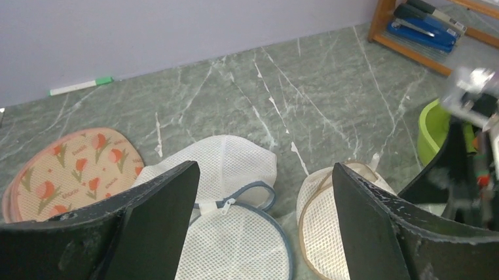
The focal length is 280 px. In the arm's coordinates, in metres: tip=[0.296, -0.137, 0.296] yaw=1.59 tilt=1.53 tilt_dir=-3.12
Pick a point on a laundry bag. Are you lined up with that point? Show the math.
Laundry bag: pixel (236, 252)
Spot straight below the gripper: (273, 273)
Offset right in the picture ≈ -0.051 m
Offset up in the picture ≈ 0.025 m
Picture right, in the arm's axes = (cos(yaw), sin(yaw)) = (cos(1.59), sin(1.59)) = (-0.019, 1.000)
Picture up, in the arm's axes = (-sin(yaw), cos(yaw)) = (-1.000, -0.019)
Move = offset right * picture right + offset up * picture up = -0.051 * (-0.019, 1.000) + 0.025 * (-1.000, -0.019) = (-0.024, -0.051) m
Goal = tip + move = (0.296, -0.137) + (-0.024, -0.051) = (0.272, -0.188) m
Distance to move = sqrt((-0.024)^2 + (-0.051)^2) = 0.056 m
Lined up (within 0.02 m)? 0.056 >= 0.02, so no
